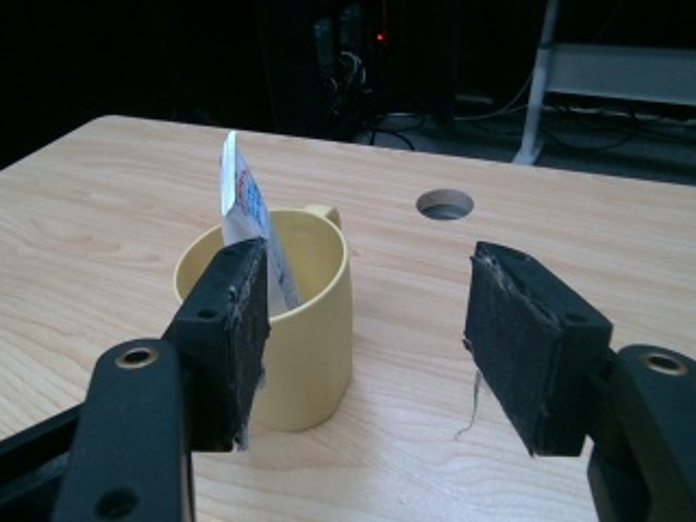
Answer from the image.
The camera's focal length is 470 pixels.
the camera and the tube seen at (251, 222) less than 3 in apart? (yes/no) No
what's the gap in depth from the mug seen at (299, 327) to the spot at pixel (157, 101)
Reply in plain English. Approximately 47.9 in.
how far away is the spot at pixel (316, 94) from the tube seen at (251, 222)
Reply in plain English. That's roughly 60.6 in.
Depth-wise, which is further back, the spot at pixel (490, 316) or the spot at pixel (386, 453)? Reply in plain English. The spot at pixel (386, 453) is further.
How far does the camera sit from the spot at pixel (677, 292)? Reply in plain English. Maybe 12.6 in.
